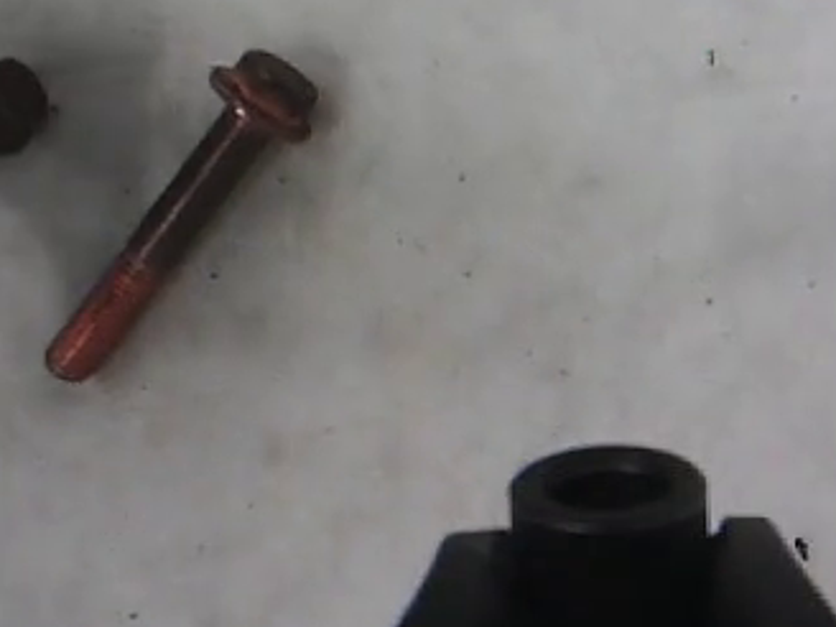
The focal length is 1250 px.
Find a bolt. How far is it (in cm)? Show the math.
Position in the image: (268, 95)
Opposite edges: (72, 316), (292, 68)
Span in pixels = √((292 - 72)² + (316 - 68)²) = 332 px
Physical span ≈ 6.0 cm
Depth = focal length · physical span / span in pixels = 1250 · 6.0 / 332 = 22.6 cm
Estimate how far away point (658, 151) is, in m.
0.203
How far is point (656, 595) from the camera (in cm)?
10.0
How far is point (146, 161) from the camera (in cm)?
22.5
